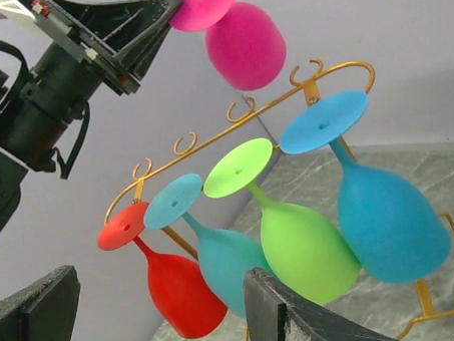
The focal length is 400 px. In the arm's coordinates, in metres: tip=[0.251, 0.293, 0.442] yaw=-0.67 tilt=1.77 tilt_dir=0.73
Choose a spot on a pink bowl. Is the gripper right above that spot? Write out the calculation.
Pink bowl: at (245, 43)
Where the gripper would land: below the picture
Gap right in the picture ≈ 0.071 m
Gap up in the picture ≈ 0.315 m
Picture right, in the arm's axes = (cos(yaw), sin(yaw)) = (cos(-0.67), sin(-0.67)) = (0.784, -0.621)
Picture up, in the arm's axes = (-sin(yaw), cos(yaw)) = (0.621, 0.784)
Move = gap right · picture right + gap up · picture up = 0.071 · (0.784, -0.621) + 0.315 · (0.621, 0.784) = (0.251, 0.203) m
New position = tip + move = (0.251, 0.293) + (0.251, 0.203) = (0.502, 0.496) m
Distance to move = √(0.251² + 0.203²) = 0.323 m
Lined up (within 0.02 m)? 0.323 ≥ 0.02, so no
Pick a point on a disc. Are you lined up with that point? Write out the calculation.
Disc: at (332, 116)
Where the gripper would land: below the picture
Gap right in the picture ≈ 0.094 m
Gap up in the picture ≈ 0.202 m
Picture right, in the arm's axes = (cos(yaw), sin(yaw)) = (cos(-0.67), sin(-0.67)) = (0.784, -0.621)
Picture up, in the arm's axes = (-sin(yaw), cos(yaw)) = (0.621, 0.784)
Move = gap right · picture right + gap up · picture up = 0.094 · (0.784, -0.621) + 0.202 · (0.621, 0.784) = (0.199, 0.100) m
New position = tip + move = (0.251, 0.293) + (0.199, 0.100) = (0.450, 0.393) m
Distance to move = √(0.199² + 0.100²) = 0.223 m
Lined up (within 0.02 m)? 0.223 ≥ 0.02, so no
